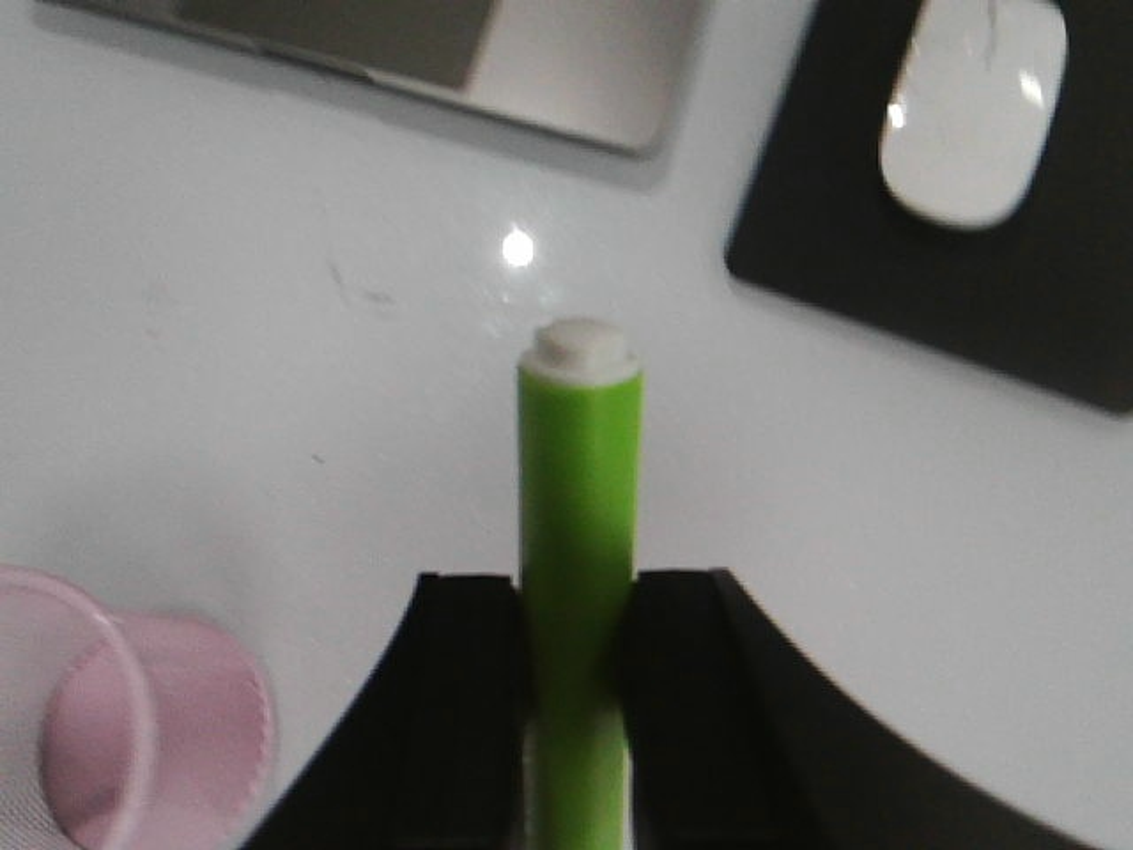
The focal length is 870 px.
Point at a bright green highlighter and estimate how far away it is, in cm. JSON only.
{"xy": [579, 376], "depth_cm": 9.2}
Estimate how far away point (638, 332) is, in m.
0.348
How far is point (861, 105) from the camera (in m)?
0.373
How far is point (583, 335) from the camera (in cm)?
9.4
